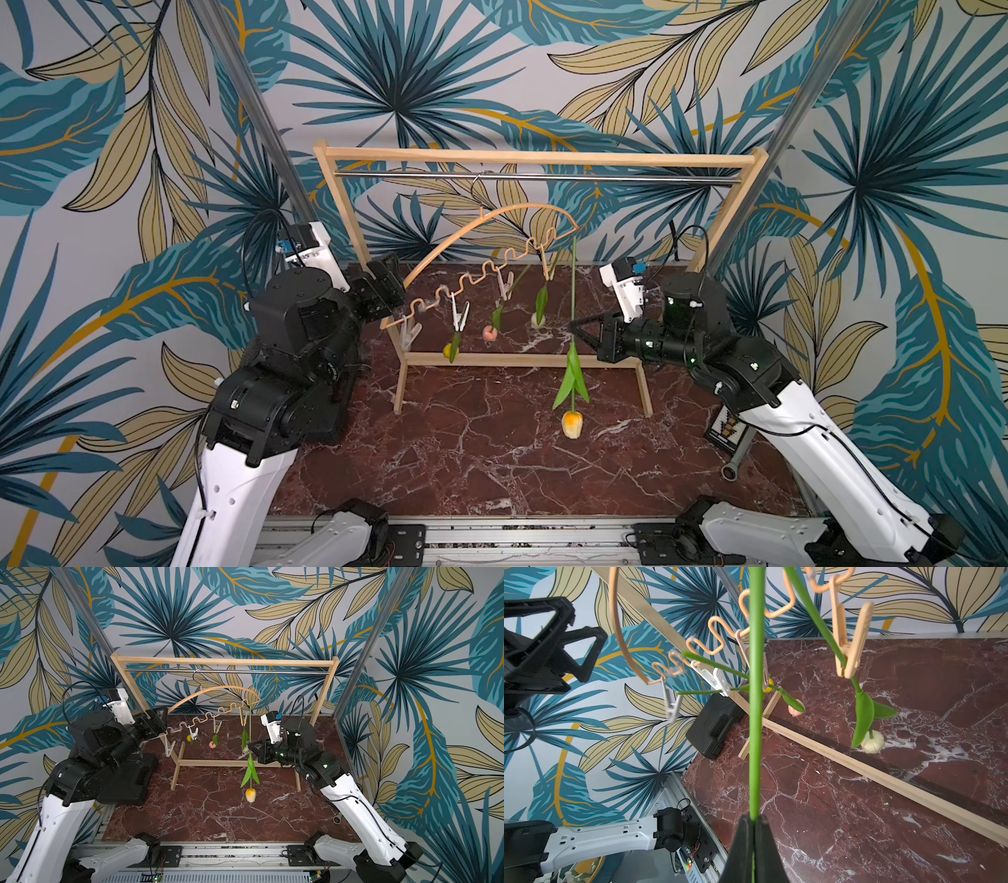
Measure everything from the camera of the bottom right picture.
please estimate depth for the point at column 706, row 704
It's 776 mm away.
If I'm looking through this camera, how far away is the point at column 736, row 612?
It's 779 mm away.
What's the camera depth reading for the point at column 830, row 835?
Approximately 376 mm.
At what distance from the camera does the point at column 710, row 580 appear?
Its depth is about 675 mm.
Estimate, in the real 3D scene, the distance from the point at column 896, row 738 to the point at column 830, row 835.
It's about 243 mm.
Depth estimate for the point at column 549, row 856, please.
About 337 mm from the camera.
